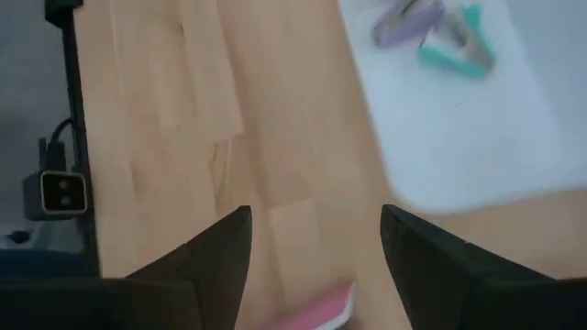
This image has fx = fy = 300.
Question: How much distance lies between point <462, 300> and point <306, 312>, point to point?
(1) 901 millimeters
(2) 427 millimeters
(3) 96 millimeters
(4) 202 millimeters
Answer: (4)

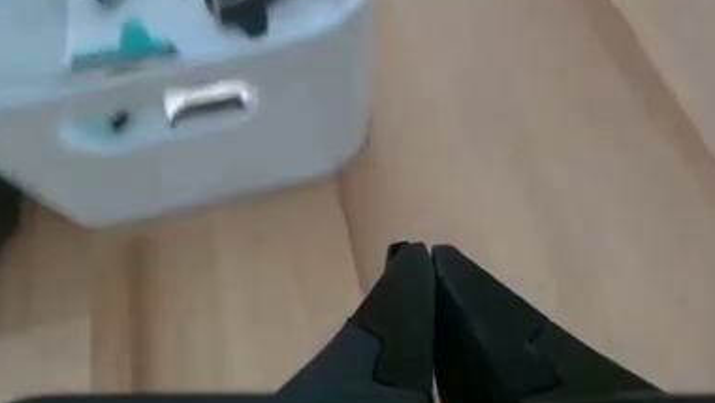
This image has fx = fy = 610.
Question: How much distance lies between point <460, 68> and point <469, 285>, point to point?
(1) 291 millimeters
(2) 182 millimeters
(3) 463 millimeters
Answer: (2)

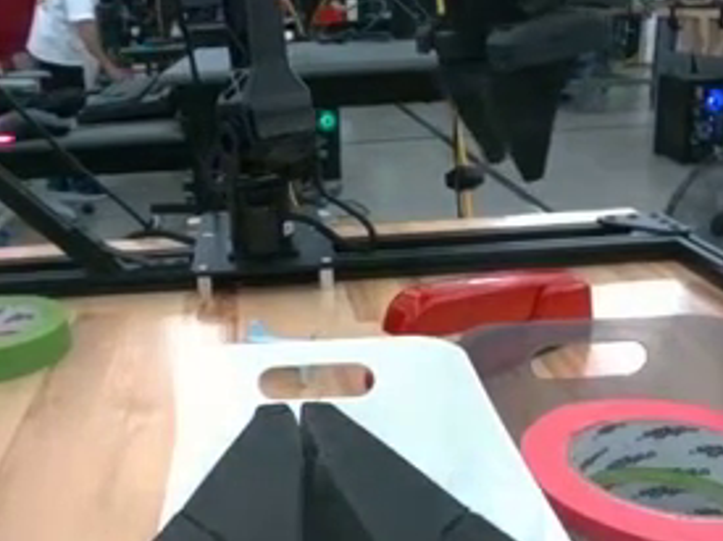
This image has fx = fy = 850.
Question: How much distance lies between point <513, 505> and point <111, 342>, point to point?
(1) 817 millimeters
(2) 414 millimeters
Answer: (2)

